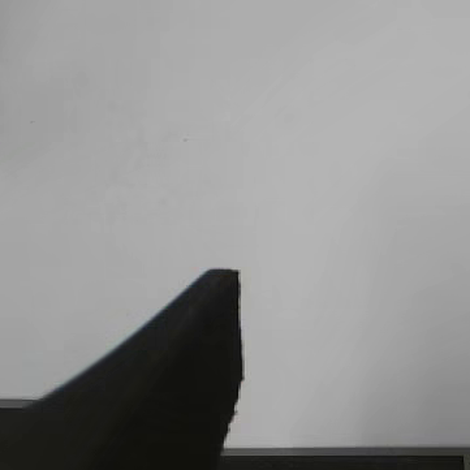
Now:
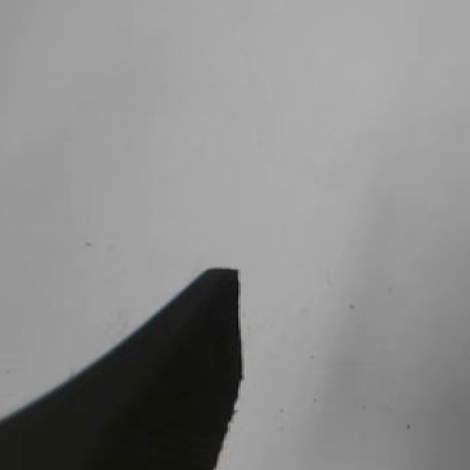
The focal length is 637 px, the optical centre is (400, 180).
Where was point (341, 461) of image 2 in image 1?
[300, 194]
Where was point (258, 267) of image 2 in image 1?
[231, 106]
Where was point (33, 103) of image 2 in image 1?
[64, 37]
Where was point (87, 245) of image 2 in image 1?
[116, 108]
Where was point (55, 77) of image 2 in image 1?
[76, 21]
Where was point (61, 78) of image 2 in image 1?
[81, 22]
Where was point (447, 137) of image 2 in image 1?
[347, 23]
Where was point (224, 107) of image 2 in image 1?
[195, 24]
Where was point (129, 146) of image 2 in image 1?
[134, 53]
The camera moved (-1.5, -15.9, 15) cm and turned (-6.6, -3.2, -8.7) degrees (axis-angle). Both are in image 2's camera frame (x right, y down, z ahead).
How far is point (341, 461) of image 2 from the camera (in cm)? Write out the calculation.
Same point in image 1: (300, 194)
Lens distortion: small
Corrected for the turn = (300, 194) rotated by (6.6, 3.2, 8.7) degrees = (340, 108)
Shift in y = 108 − 461 = -353 px
Pixels from centre = 108 − 180 = -72 px
Depth = (focal length × move down − pixels from centre × move ahead) ÷ shift = (637 × (-15.9) − (-72) × 15) ÷ (-353) = (-10128.3 − (-1080)) ÷ (-353) = -9048.3 ÷ (-353) = 25.6 cm
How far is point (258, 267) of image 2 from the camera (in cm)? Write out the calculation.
Same point in image 1: (231, 106)
Lens distortion: small
Corrected for the turn = (231, 106) rotated by (6.6, 3.2, 8.7) degrees = (284, 9)
Shift in y = 9 − 267 = -258 px
Pixels from centre = 9 − 180 = -171 px
Depth = (focal length × move down − pixels from centre × move ahead) ÷ shift = (637 × (-15.9) − (-171) × 15) ÷ (-258) = (-10128.3 − (-2565)) ÷ (-258) = -7563.3 ÷ (-258) = 29.3 cm
